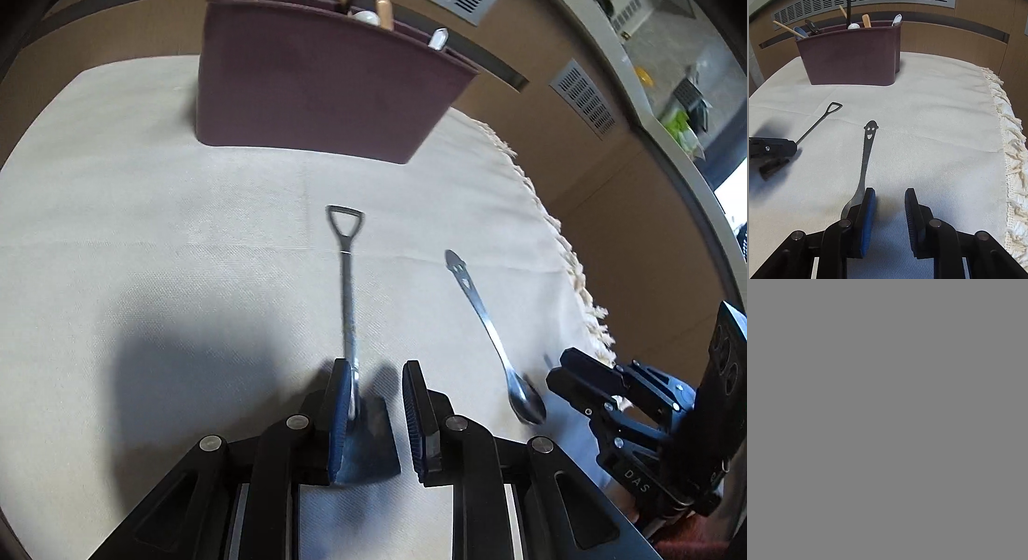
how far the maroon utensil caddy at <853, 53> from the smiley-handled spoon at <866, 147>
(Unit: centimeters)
16
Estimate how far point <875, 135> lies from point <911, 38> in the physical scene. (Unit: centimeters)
31
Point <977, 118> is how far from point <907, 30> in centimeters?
29
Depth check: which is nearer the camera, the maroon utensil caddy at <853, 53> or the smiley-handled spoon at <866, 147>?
smiley-handled spoon
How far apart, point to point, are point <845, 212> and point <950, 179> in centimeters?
11
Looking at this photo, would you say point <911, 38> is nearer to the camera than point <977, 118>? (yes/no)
No.
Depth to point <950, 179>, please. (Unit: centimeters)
15
